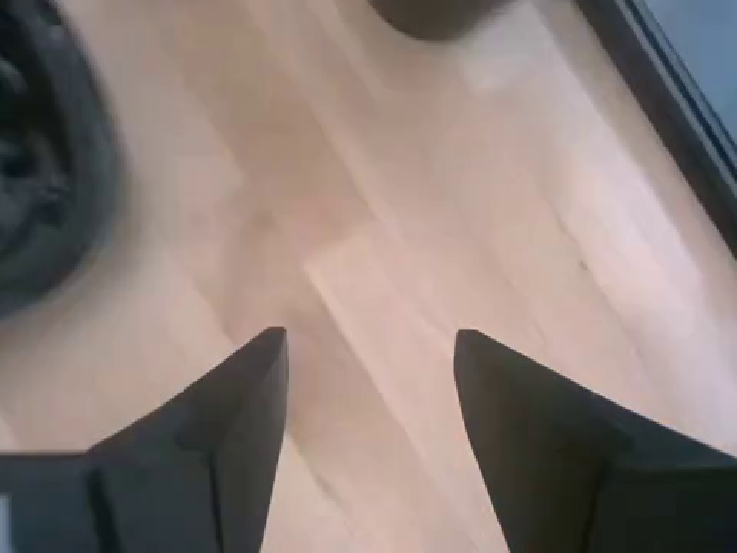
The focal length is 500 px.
Find the depth of the spot at pixel (412, 314).
(A) 25.7 centimetres
(B) 13.8 centimetres
Answer:
(A)
Tell me how far into the scene the spot at pixel (134, 258) sits, measured from the camera.
(A) 21.8 centimetres
(B) 12.9 centimetres
Answer:
(A)
What distance separates the spot at pixel (719, 111) from the camera?
(A) 48.1 centimetres
(B) 32.4 centimetres
Answer:
(B)
Depth reading at the spot at pixel (337, 512)?
(A) 5.3 centimetres
(B) 23.0 centimetres
(C) 2.5 centimetres
(D) 11.0 centimetres
Answer:
(B)
Distance from camera: which is greater, the spot at pixel (36, 56) or the spot at pixel (651, 394)?
(A) the spot at pixel (36, 56)
(B) the spot at pixel (651, 394)
Answer:
(B)
